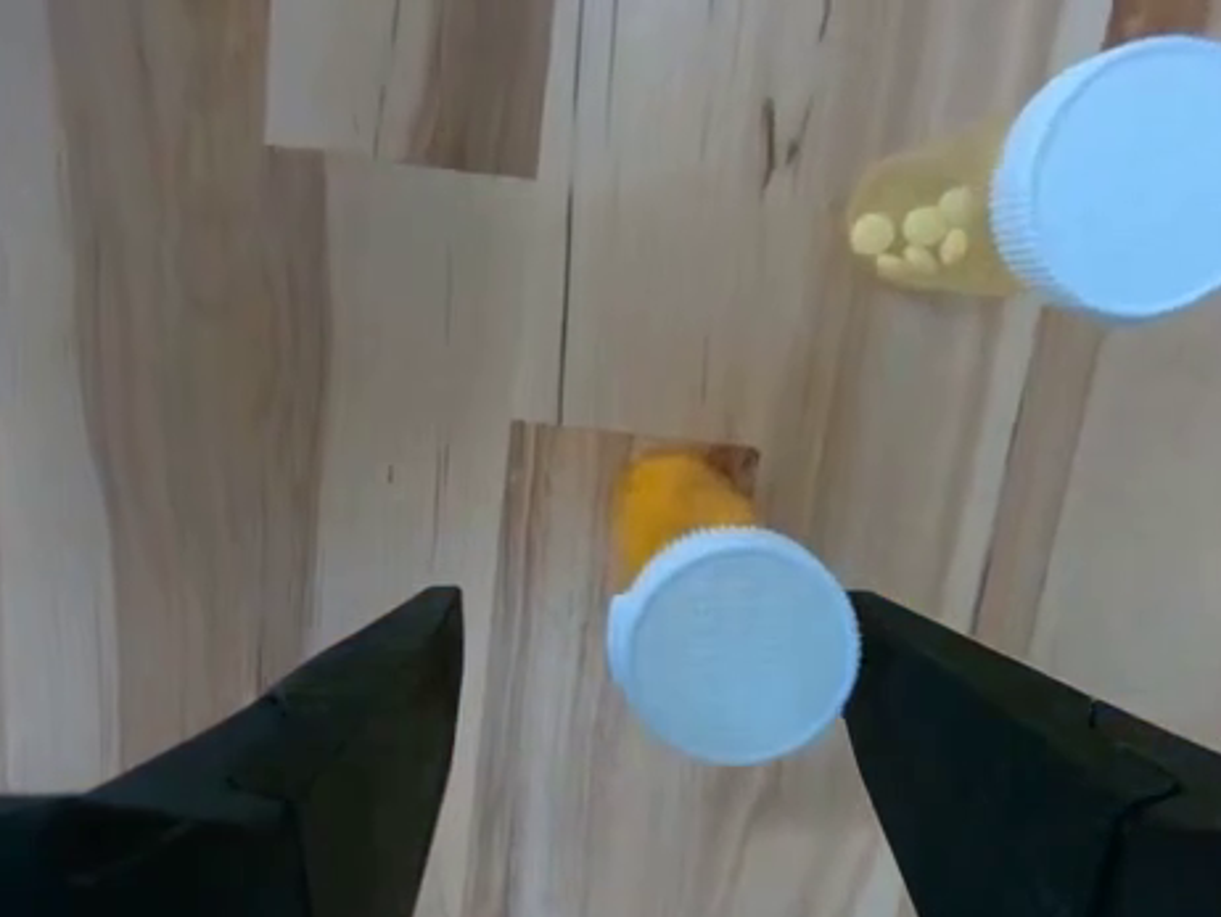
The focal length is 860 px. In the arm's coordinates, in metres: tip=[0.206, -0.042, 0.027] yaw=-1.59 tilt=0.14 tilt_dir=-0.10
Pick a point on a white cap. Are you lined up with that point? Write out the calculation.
White cap: at (730, 630)
Where the gripper would land: (666, 631)
Error right in the image ~ 0.004 m
Error up in the image ~ 0.008 m
Image right, in the arm's axes = (cos(yaw), sin(yaw)) = (cos(-1.59), sin(-1.59)) = (-0.019, -1.000)
Image up, in the arm's axes = (-sin(yaw), cos(yaw)) = (1.000, -0.019)
Move = error right * image right + error up * image up = 0.004 * (-0.019, -1.000) + 0.008 * (1.000, -0.019) = (0.008, -0.004) m
Target = tip + move = (0.206, -0.042) + (0.008, -0.004) = (0.214, -0.046) m
Distance to move = sqrt(0.008**2 + (-0.004)**2) = 0.009 m
Lined up (within 0.02 m)? 0.009 < 0.02, so yes
